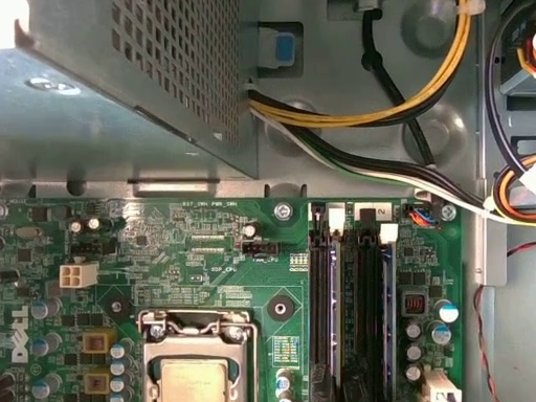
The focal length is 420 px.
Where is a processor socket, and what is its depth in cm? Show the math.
Position in the image: (191, 387)
Endpoints: (143, 379), (257, 374)
Apparent size = √((257 − 143)² + (379 − 374)²) = 114 px
Real size ≈ 5.0 cm
Depth = focal length × real size / apparent size = 420 × 5.0 / 114 = 18.4 cm
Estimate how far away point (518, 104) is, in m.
0.18
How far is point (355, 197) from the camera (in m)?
0.19
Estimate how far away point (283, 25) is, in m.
0.20
